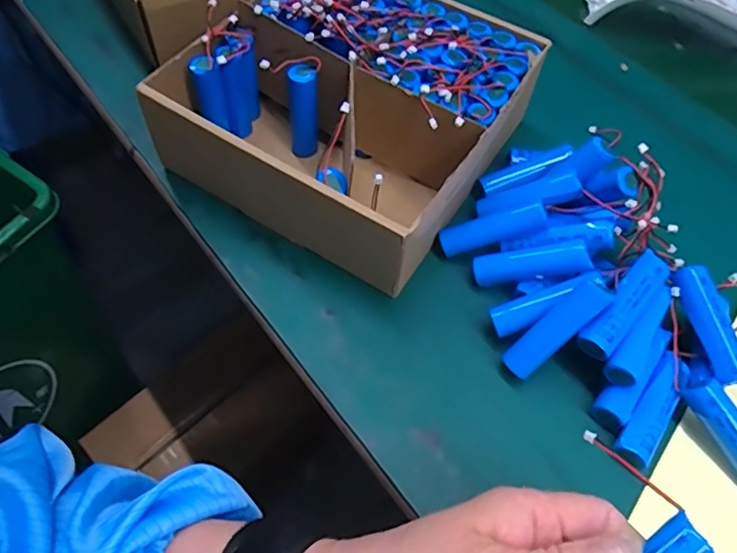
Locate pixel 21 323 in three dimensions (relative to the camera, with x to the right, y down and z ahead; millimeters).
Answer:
(-517, 71, 839)

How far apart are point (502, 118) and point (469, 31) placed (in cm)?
7.6

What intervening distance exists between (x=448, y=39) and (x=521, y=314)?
0.194 metres

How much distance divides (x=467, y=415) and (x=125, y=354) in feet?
3.013

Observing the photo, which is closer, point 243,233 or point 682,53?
point 243,233

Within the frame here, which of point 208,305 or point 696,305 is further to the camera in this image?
point 208,305

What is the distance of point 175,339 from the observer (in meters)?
1.079

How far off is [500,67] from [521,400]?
8.41 inches

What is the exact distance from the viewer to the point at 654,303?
12.59 inches

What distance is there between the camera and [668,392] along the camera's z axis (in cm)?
31.4

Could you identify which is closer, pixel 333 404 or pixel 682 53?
pixel 333 404

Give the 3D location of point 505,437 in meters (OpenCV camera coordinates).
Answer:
(0.075, 0.088, 0.312)

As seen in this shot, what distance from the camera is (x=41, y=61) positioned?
830 millimetres

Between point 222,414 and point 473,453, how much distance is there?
66.8 centimetres

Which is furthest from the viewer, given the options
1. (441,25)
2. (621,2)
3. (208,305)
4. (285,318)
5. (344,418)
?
(208,305)

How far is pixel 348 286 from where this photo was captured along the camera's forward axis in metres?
0.363

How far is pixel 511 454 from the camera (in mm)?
307

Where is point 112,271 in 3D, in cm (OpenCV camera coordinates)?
(-55.7, -1.0, 122.6)

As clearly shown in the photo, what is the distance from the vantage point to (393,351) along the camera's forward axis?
33.6cm

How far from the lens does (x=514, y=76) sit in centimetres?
37.1

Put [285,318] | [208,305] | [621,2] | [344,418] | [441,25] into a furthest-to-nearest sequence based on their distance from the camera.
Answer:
[208,305]
[621,2]
[441,25]
[285,318]
[344,418]

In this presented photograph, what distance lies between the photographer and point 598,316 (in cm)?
30.9
